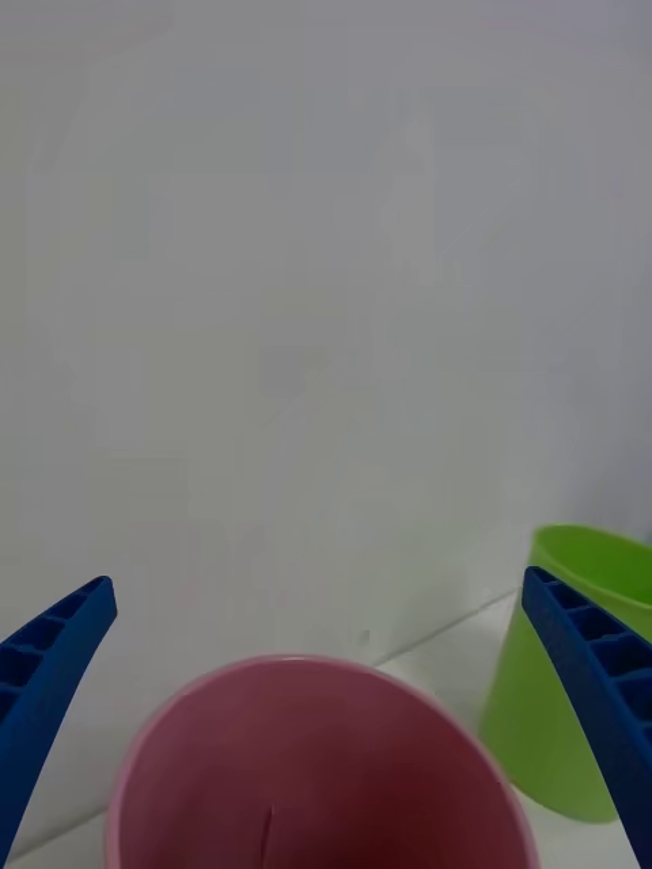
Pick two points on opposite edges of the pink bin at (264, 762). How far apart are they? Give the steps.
Actual size ≈ 15.9 cm
Edges: (124, 763), (492, 763)
Size in pixels = 492 − 124 = 368 px
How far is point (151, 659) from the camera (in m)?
0.40
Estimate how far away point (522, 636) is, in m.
0.49
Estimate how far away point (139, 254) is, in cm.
30.9
